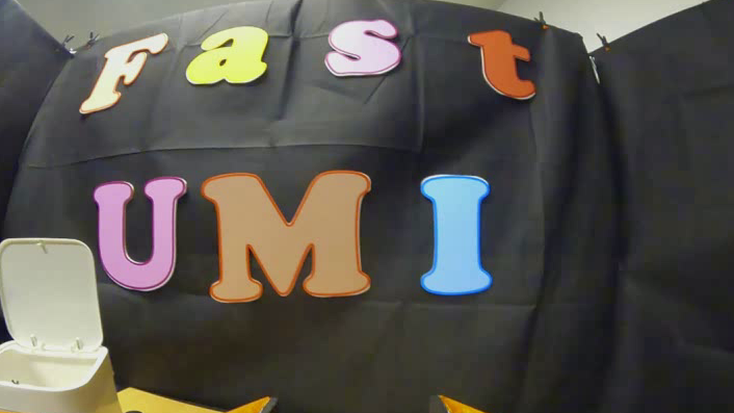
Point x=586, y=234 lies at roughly 0.724m from the camera.
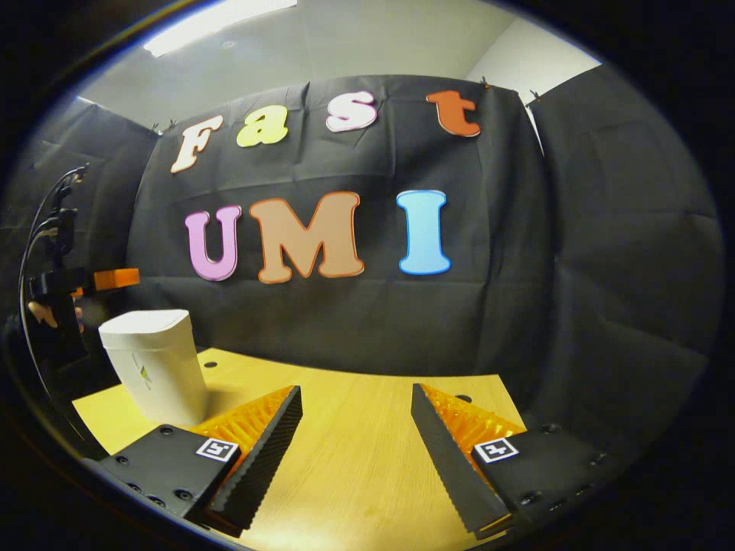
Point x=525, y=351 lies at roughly 0.739m from the camera.
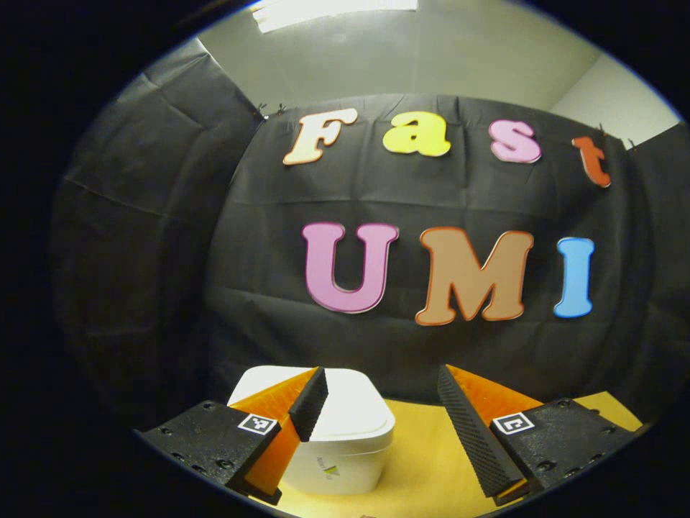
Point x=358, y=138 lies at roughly 0.698m from the camera.
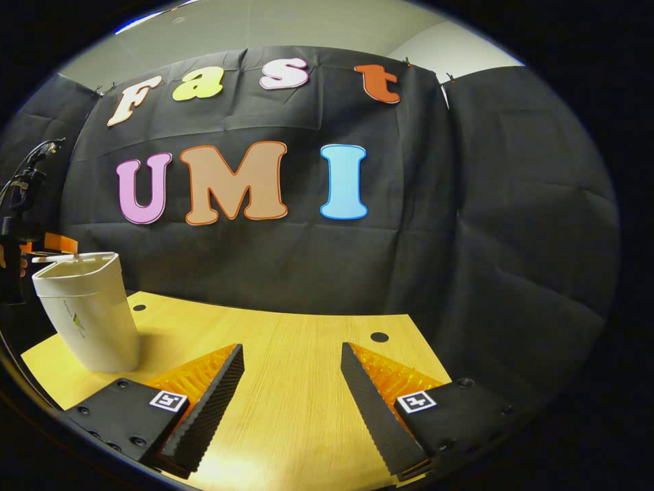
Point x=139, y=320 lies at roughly 0.496m from the camera.
